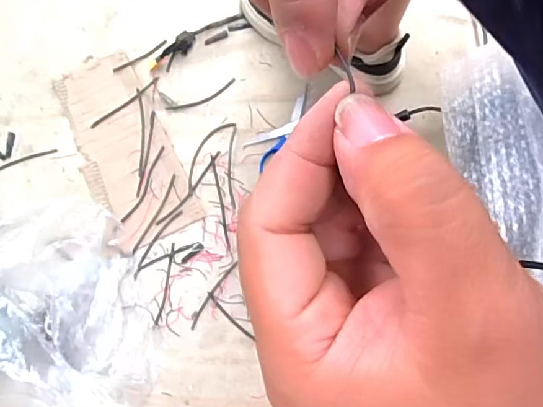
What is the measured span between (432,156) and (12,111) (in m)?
0.776

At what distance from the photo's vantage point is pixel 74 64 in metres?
0.737

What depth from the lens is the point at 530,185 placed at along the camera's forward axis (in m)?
0.487

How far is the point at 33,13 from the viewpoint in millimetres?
746

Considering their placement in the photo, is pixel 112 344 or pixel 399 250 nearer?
pixel 399 250

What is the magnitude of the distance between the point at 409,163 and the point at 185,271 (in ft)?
2.003

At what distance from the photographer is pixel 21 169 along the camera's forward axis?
709 millimetres

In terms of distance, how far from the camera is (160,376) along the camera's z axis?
2.151ft

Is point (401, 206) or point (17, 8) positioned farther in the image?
point (17, 8)

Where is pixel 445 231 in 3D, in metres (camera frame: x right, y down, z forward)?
(0.035, 0.006, 0.096)

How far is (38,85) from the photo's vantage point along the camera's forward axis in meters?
0.732

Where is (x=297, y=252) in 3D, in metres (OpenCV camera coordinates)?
(0.006, 0.012, 0.116)

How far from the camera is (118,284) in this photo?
2.171 feet

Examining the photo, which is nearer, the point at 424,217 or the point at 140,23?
the point at 424,217

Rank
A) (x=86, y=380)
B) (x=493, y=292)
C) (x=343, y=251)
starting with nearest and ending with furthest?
(x=493, y=292) < (x=343, y=251) < (x=86, y=380)

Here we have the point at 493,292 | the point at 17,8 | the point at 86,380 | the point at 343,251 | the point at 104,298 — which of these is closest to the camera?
the point at 493,292

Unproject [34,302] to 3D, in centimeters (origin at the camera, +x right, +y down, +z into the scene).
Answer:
(-33.7, 14.1, 67.0)

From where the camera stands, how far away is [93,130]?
717 millimetres

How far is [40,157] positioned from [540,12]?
0.663m

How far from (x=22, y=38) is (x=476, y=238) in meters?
0.826

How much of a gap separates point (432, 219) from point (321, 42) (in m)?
0.050

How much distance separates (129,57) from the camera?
0.740 metres

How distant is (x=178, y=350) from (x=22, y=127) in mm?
415
